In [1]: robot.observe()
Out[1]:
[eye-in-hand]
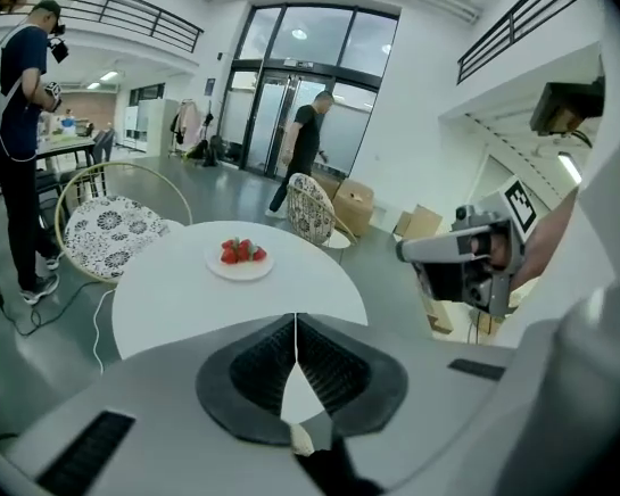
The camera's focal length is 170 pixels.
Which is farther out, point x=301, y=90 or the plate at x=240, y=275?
point x=301, y=90

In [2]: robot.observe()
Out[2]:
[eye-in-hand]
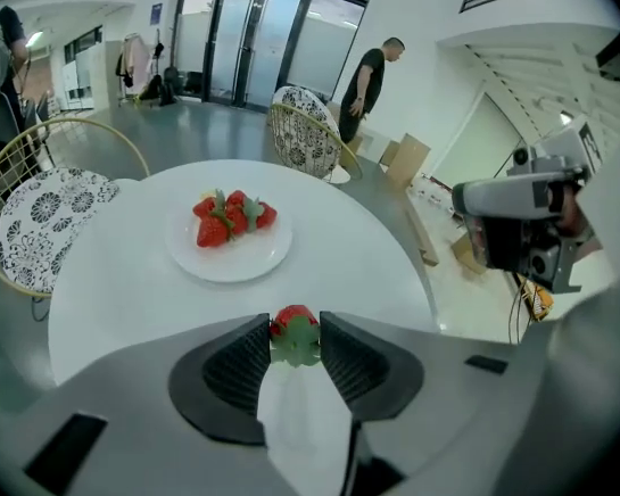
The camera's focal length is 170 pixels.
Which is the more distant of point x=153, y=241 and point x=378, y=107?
point x=378, y=107

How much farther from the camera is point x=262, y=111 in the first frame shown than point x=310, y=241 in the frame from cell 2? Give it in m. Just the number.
2.83

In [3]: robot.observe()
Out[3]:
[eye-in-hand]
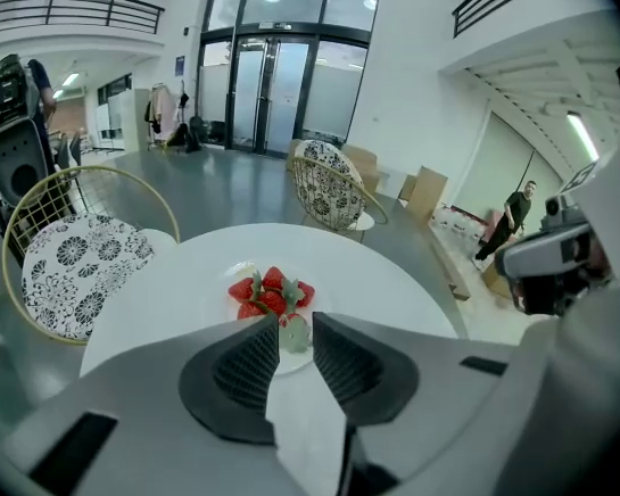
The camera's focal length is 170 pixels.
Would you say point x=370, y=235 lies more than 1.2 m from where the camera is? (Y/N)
Y.

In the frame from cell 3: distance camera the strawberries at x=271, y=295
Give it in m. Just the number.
0.18

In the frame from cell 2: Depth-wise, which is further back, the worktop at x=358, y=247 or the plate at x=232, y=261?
worktop

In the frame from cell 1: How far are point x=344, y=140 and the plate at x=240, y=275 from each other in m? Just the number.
3.70

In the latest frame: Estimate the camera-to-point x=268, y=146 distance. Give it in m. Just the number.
3.20

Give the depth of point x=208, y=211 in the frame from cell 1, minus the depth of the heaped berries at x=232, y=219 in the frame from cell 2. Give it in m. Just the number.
1.85

